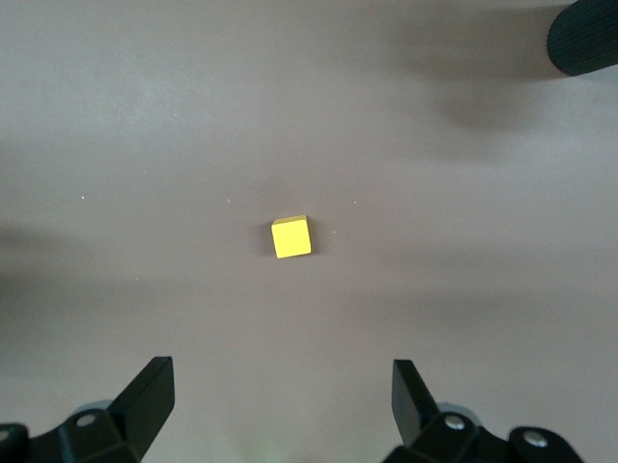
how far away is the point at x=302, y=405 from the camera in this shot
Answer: 63.9 centimeters
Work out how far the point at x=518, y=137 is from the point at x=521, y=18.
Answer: 16.1 centimeters
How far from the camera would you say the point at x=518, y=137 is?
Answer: 54.8 centimeters
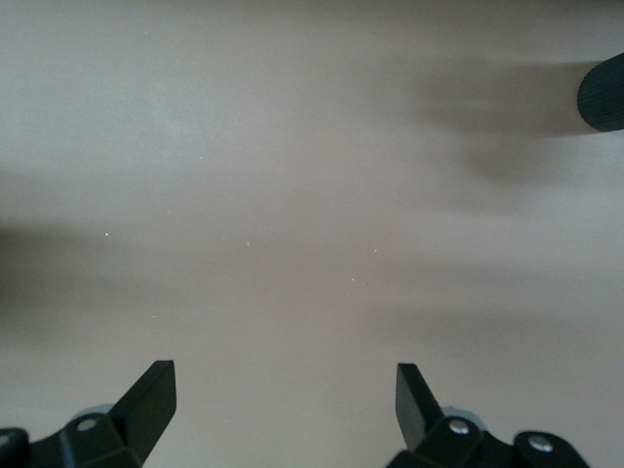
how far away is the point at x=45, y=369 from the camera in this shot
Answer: 62.2 centimeters
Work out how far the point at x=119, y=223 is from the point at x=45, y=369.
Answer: 28.6 centimeters
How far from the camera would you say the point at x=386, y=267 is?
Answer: 56.9 centimeters
